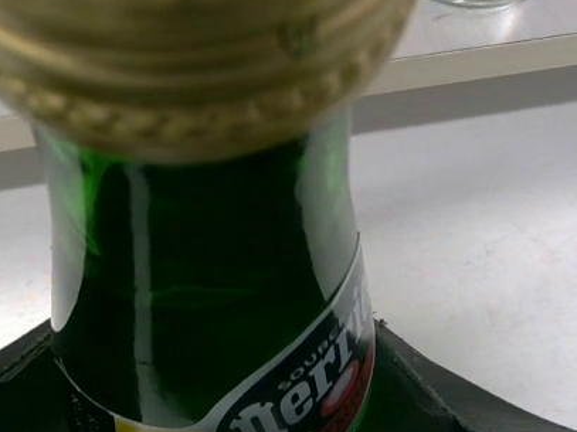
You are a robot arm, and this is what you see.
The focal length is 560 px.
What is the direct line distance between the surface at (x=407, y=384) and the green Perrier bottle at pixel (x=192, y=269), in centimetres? 4.6 cm
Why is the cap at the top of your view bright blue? The cap isn't blue; it is gold.
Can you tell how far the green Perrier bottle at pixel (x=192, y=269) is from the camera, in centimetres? 7.2 cm
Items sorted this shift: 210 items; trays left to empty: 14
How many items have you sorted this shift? 210 items
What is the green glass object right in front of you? It is a Perrier bottle.
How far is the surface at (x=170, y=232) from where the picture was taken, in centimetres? 7.0 cm
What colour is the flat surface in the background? The flat surface is a pale whitish grey.
